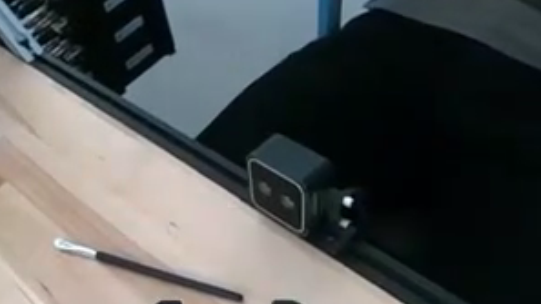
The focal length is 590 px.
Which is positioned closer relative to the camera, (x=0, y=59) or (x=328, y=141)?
(x=0, y=59)

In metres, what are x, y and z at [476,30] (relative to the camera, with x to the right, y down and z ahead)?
(0.206, -0.122, 0.664)

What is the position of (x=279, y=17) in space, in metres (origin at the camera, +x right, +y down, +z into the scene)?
(0.016, -0.394, 1.831)

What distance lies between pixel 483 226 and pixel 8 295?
41.3 cm

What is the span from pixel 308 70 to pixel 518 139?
227mm

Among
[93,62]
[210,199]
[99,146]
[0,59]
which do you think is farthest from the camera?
[93,62]

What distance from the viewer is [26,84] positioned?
514 millimetres

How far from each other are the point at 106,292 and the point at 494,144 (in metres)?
0.417

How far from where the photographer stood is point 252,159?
0.350 m

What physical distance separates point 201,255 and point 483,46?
1.400ft

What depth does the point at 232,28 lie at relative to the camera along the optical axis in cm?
181.8

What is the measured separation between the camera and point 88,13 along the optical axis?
686 mm

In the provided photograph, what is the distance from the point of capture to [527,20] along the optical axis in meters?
0.649

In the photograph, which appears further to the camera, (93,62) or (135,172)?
(93,62)

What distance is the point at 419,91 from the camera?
0.662m

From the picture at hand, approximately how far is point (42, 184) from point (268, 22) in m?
1.455

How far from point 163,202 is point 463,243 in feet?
0.955

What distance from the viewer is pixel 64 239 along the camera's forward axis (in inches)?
15.37

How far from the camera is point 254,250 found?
0.368 meters

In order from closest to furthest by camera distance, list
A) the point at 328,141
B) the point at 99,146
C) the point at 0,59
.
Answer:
the point at 99,146
the point at 0,59
the point at 328,141

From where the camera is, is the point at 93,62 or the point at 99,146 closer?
the point at 99,146

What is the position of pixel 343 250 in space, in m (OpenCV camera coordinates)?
(0.042, 0.059, 0.359)

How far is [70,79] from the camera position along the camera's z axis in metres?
0.513
